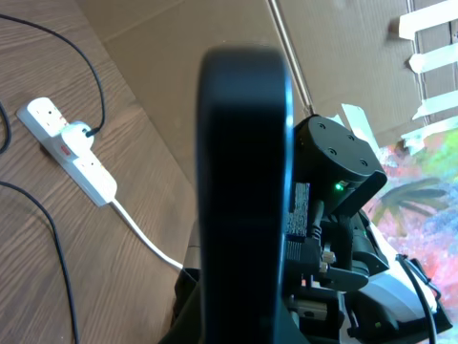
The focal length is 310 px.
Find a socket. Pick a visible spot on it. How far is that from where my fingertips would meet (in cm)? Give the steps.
Where the fingertips would meet: at (236, 282), depth ~ 9.5 cm
Socket: at (59, 135), depth ~ 48.3 cm
Forward = object depth - fingertip depth = 48.3 - 9.5 = 38.8 cm
Right of the fingertips ~ -28.1 cm
Down from the fingertips ~ -9.2 cm
Total distance = sqrt(forward**2 + right**2 + down**2) = sqrt(38.8**2 + (-28.1)**2 + (-9.2)**2) = 48.8 cm
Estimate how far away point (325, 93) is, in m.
0.862
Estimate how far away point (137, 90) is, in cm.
86.6
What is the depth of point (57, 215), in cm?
47.7
